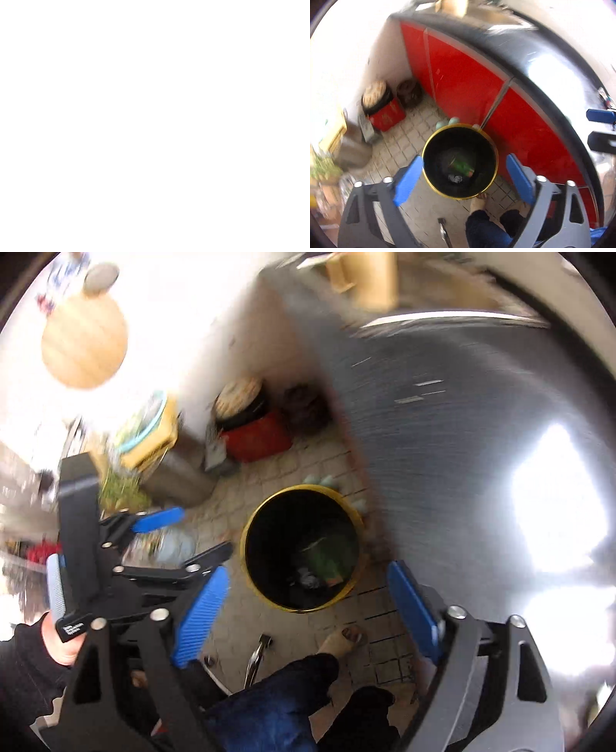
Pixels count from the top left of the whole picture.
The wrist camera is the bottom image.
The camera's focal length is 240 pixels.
(1) How far does the spot at (404,511) lie from the point of view of this shot, in cm?
Solution: 14.5 cm.
(2) Between the spot at (225,637) and the dark grey worktop at (442,413), which is further from where the shot was taken?
Solution: The spot at (225,637).
(3) Please tell me the depth of the spot at (423,324) as seen from the camera. (in cm)
Solution: 19.2 cm.
(4) how far is the spot at (290,460) from the dark grey worktop at (442,413) in real life
(in cm)
Solution: 95.9 cm.
(5) quick q: the spot at (389,617) farther from cam than the spot at (181,466)? Write 1 for yes and 0 for no.
Solution: 0
(6) Distance of the spot at (290,460) from the lens, in cm?
Solution: 108.5 cm.
